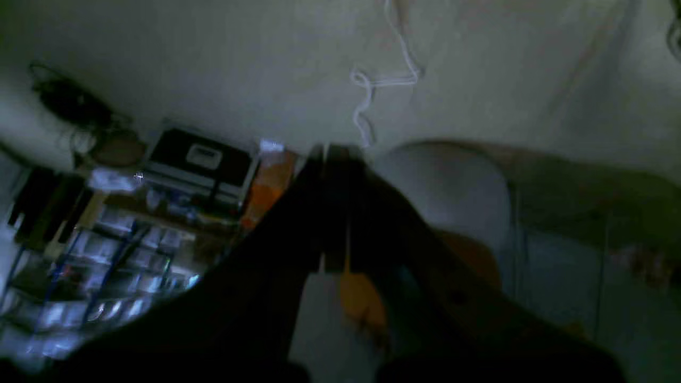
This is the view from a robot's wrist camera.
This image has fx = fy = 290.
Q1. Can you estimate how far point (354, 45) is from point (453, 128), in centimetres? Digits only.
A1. 12.2

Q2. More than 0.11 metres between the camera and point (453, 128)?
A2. Yes

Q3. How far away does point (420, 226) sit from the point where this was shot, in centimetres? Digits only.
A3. 8.0

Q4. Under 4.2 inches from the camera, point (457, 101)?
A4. No

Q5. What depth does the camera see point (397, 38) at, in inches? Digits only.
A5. 8.4

